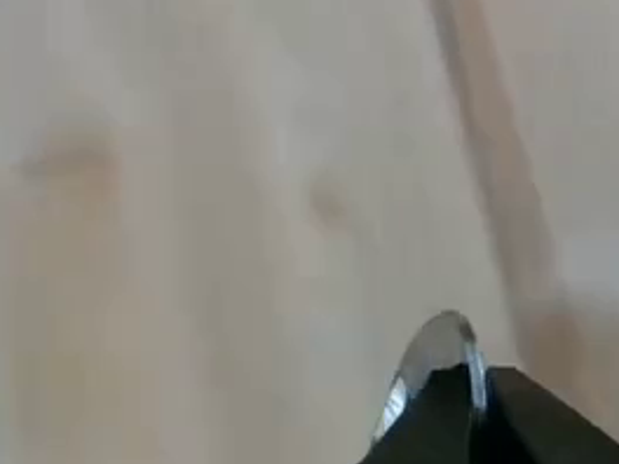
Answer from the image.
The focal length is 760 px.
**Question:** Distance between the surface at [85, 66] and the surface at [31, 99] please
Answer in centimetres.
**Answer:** roughly 2.0cm

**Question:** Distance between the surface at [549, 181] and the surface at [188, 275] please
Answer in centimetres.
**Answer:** roughly 9.2cm

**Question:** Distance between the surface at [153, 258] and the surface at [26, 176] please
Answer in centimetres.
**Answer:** roughly 4.7cm

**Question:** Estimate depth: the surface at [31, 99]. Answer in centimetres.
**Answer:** roughly 22.1cm

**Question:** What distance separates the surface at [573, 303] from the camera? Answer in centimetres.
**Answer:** roughly 15.0cm

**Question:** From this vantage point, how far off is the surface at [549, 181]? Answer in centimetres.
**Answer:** roughly 15.4cm

